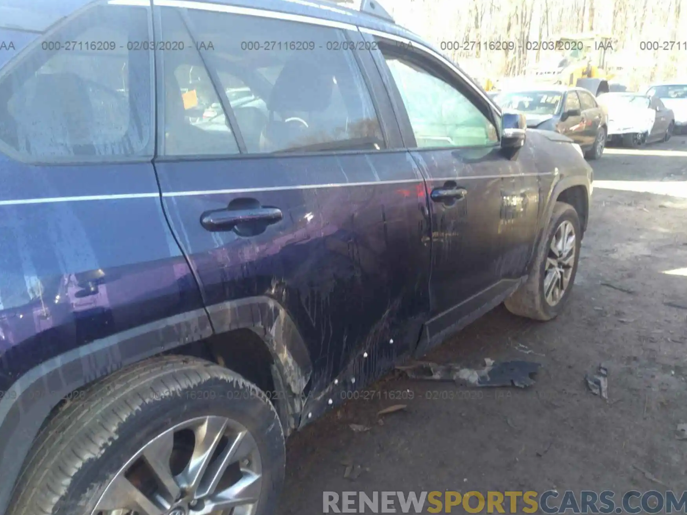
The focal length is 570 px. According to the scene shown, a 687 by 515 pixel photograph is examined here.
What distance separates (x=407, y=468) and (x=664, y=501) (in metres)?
1.15

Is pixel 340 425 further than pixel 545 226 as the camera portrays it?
No

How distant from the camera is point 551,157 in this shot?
150 inches

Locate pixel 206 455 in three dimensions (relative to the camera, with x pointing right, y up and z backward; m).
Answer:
(-0.43, -0.62, -1.80)

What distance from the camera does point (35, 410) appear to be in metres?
1.42

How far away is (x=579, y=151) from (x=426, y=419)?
2401 mm

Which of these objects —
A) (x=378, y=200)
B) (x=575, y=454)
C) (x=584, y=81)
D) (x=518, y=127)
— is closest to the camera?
(x=378, y=200)

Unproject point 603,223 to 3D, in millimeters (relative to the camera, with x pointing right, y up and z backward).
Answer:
(3333, 438, -7411)

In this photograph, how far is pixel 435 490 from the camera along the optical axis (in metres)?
2.66

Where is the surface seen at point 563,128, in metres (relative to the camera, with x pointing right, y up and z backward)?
(4.10, 2.40, -10.75)

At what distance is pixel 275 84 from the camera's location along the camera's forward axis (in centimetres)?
226

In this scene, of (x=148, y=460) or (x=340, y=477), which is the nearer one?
(x=148, y=460)

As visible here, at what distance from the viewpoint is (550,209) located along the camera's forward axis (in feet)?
12.5

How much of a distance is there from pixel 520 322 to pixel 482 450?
5.44 ft

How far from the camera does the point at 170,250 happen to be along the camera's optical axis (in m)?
1.63

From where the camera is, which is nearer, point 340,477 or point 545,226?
point 340,477

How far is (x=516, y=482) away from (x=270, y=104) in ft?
6.69

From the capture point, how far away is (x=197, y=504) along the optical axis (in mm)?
1794

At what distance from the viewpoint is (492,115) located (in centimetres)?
348

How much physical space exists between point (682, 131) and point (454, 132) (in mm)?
19302

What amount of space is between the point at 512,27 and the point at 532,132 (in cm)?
3282

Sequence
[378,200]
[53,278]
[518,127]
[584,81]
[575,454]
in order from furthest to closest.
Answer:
[584,81] > [518,127] > [575,454] > [378,200] > [53,278]

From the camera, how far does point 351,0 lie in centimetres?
281
